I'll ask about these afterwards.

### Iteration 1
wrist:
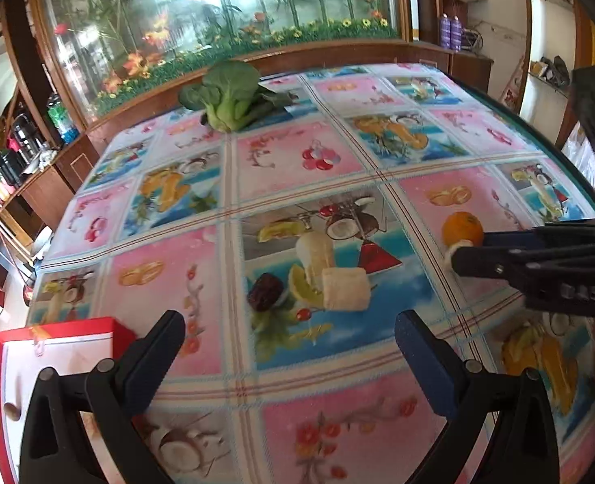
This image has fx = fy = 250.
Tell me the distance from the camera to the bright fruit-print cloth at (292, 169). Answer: Around 24.0 cm.
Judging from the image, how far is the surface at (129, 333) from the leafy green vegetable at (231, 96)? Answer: Around 29.6 cm.

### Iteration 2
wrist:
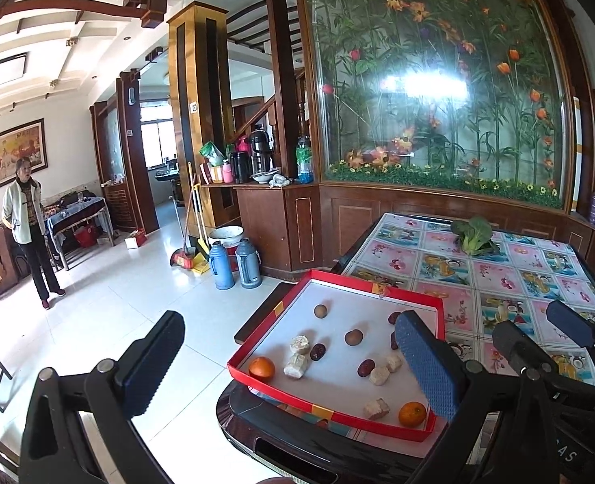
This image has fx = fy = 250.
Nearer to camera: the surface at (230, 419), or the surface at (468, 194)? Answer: The surface at (230, 419).
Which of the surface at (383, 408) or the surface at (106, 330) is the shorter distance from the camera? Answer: The surface at (383, 408).
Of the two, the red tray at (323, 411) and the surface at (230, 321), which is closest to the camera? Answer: The red tray at (323, 411).
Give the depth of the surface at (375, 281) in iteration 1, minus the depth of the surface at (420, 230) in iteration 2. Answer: -55.6 cm.
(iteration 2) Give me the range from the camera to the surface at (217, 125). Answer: Around 193.6 cm.
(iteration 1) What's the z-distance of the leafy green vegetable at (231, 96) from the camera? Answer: Around 28.2 cm.
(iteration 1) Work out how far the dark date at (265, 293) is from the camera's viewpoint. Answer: Around 14.9 cm.
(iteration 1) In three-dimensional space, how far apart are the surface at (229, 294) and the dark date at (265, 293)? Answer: Around 3.3 cm.
